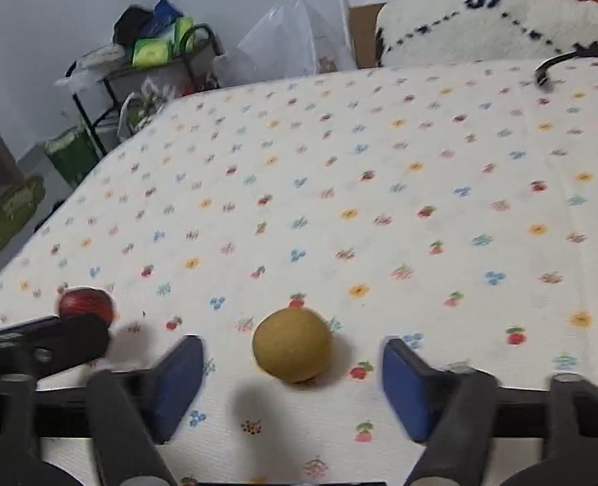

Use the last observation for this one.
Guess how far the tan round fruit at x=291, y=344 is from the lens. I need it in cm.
16.1

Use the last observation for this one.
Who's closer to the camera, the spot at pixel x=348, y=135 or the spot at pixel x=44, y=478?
spot at pixel x=44, y=478

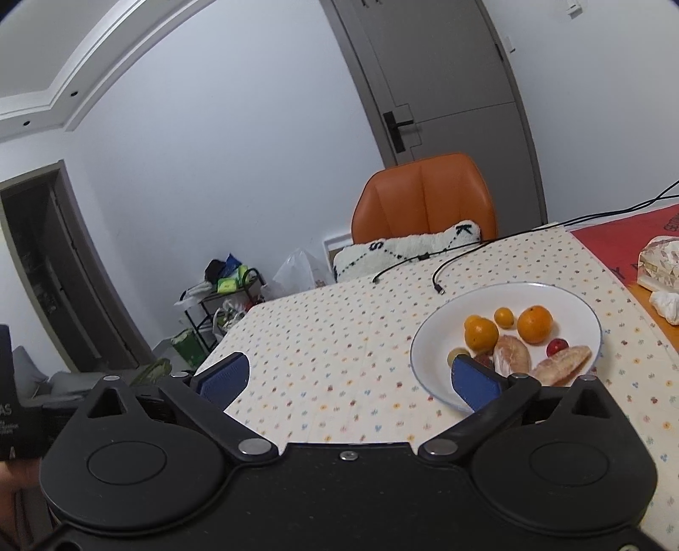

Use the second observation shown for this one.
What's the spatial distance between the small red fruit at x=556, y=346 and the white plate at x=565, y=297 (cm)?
7.4

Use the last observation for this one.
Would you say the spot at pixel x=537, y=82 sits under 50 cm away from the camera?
no

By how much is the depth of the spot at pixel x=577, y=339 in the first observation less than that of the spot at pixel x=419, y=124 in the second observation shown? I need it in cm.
138.6

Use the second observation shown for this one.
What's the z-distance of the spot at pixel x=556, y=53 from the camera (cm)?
79.7

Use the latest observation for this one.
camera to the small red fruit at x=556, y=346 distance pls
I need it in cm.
25.9

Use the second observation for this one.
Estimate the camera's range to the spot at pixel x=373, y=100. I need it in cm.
151.5

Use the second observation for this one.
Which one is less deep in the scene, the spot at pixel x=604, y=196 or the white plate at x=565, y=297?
white plate at x=565, y=297

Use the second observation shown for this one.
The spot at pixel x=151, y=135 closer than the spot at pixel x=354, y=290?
no

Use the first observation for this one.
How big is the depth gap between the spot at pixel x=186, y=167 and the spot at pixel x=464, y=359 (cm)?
15.7

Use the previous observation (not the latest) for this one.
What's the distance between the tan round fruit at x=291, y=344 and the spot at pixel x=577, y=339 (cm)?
9.9

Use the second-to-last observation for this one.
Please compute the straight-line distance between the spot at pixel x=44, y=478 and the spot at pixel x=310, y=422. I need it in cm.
11.5

